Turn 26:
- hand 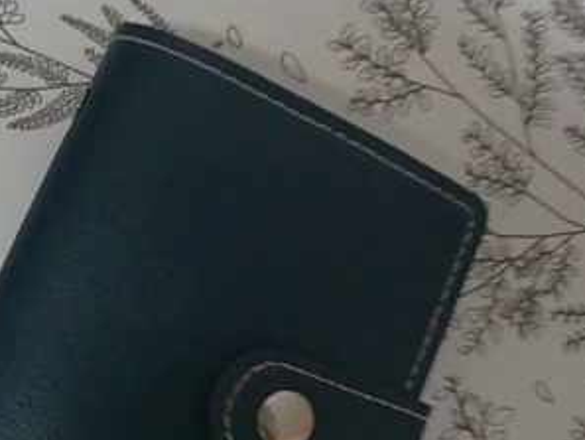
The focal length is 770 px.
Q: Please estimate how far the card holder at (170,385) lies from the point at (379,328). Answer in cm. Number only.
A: 3.8
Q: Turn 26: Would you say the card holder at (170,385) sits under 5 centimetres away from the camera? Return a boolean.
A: False
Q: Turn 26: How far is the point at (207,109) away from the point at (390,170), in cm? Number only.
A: 3.5
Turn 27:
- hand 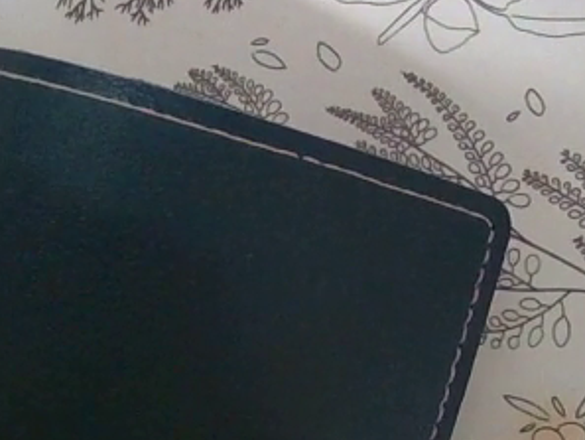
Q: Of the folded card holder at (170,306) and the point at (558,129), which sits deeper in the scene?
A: point at (558,129)
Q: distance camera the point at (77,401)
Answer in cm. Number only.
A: 9.4
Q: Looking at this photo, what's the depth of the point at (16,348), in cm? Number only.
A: 9.3
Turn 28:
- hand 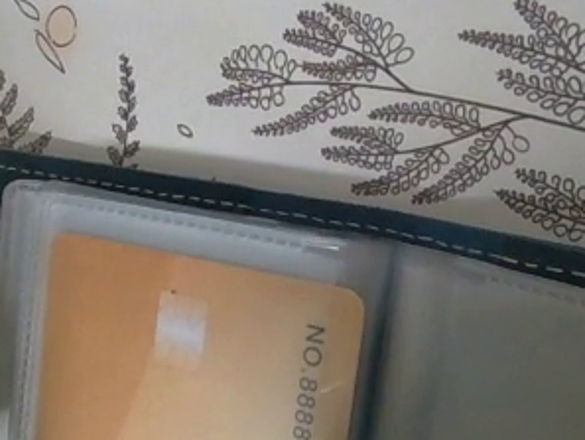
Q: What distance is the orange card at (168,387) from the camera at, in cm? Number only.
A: 11.2
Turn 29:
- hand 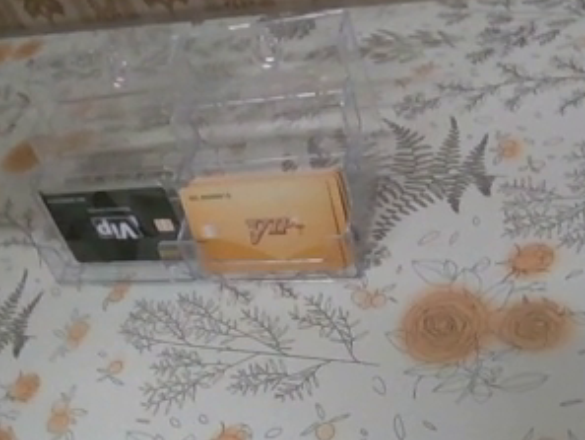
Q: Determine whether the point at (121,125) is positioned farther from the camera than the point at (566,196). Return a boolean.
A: True
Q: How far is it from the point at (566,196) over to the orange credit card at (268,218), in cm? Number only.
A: 15.6
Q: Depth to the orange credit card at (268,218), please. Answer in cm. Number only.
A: 41.3
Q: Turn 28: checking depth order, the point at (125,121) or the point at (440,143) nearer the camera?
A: point at (440,143)
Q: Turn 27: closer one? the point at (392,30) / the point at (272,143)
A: point at (272,143)
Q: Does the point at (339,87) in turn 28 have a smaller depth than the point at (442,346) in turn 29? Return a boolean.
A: True
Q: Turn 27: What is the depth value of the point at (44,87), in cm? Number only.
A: 9.4
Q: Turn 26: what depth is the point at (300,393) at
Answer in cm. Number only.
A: 12.5
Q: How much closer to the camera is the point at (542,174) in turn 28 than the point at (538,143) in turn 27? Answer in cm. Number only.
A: 2.4
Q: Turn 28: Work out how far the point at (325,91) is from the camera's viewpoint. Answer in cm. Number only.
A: 11.7
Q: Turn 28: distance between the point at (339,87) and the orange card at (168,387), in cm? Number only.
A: 5.1
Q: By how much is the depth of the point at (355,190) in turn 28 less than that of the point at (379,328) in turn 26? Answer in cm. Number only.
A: 2.1
